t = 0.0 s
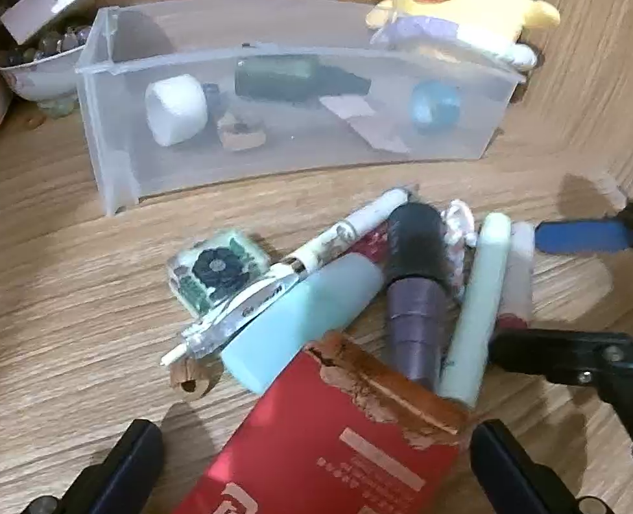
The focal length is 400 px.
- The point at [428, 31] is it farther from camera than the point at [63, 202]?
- yes
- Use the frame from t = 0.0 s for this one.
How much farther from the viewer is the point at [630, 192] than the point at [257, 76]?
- 14.2 cm, approximately.
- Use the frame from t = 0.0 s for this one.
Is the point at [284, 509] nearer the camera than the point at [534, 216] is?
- yes
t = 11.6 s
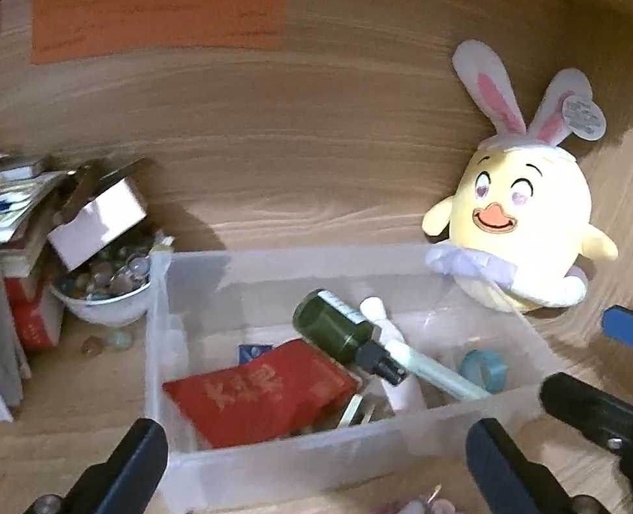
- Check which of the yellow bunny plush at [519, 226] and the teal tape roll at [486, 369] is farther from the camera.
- the yellow bunny plush
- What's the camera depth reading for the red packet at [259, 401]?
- That's 21.4 cm.
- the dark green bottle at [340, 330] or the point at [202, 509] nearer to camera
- The point at [202, 509] sits closer.
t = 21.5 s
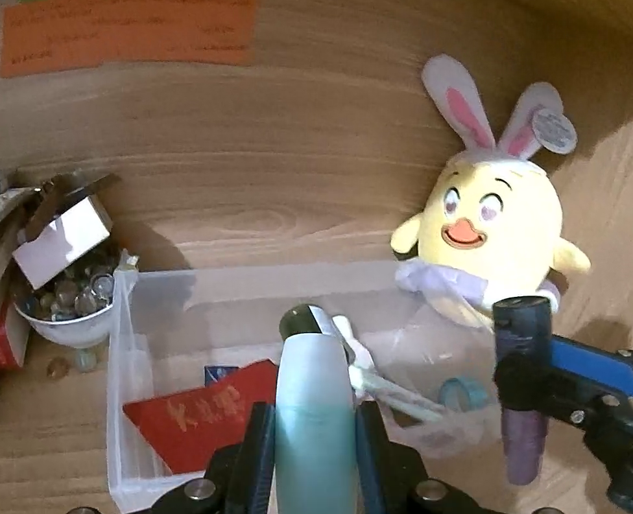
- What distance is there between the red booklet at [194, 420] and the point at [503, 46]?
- That's roughly 47.0 cm.
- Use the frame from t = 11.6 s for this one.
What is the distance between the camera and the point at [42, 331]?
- 24.6 cm or so.
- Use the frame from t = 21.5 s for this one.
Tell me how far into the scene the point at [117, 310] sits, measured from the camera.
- Roughly 21.9 cm.
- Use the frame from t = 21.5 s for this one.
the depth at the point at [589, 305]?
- It's roughly 35.0 cm from the lens.
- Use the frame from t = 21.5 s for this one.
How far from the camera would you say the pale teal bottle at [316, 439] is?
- I'd say 10.4 cm.
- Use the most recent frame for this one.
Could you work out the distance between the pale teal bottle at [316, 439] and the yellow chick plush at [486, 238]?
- Roughly 28.8 cm in a straight line.
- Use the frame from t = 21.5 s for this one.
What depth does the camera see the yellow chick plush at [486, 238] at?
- 33.8 cm.
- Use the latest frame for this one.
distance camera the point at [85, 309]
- About 24.8 cm.
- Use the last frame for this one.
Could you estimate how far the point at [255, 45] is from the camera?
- The camera is 29.9 cm from the point at [255, 45].
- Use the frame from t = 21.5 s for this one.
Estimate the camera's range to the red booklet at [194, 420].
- It's about 19.1 cm away.
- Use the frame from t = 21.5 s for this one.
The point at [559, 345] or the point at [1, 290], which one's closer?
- It's the point at [559, 345].
